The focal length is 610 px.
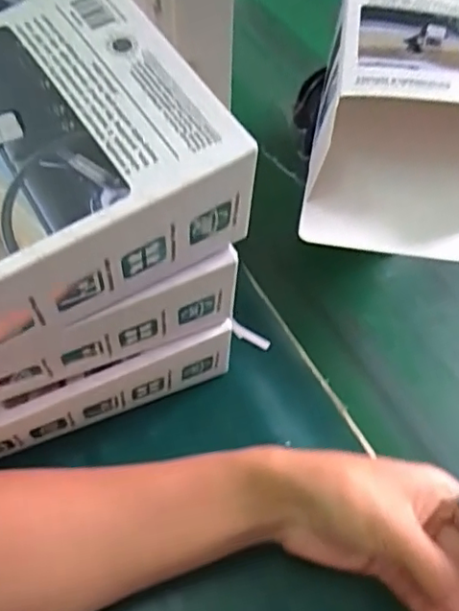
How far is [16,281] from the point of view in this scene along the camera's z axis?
8.87 inches

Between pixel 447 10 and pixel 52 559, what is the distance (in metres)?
0.484

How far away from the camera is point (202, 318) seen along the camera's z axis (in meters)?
0.363

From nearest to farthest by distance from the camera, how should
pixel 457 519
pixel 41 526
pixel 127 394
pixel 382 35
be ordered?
pixel 41 526
pixel 457 519
pixel 127 394
pixel 382 35

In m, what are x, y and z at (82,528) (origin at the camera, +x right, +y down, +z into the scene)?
(-0.075, 0.114, 0.309)

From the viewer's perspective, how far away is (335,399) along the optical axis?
0.431 metres

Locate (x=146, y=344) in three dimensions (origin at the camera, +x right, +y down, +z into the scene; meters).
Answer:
(-0.048, 0.023, 0.356)

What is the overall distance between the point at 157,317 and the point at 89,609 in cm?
15.9

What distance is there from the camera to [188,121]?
0.254 m

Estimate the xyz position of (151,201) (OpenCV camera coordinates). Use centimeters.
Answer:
(-3.0, -4.0, 23.9)

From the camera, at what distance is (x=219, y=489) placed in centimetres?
32.0

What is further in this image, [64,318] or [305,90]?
[305,90]

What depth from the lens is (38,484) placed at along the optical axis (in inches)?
12.67

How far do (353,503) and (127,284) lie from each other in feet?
0.531

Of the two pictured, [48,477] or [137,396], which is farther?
[137,396]

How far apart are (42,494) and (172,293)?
0.125 meters

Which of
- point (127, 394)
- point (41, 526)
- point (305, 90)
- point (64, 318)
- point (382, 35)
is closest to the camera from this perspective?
point (64, 318)

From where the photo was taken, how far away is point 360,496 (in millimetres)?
314

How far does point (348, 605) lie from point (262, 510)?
0.085 metres

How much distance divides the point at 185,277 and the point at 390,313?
240 mm

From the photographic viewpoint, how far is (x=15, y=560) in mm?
301

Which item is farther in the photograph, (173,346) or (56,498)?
(173,346)

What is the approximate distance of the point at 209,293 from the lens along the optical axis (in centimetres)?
33.1
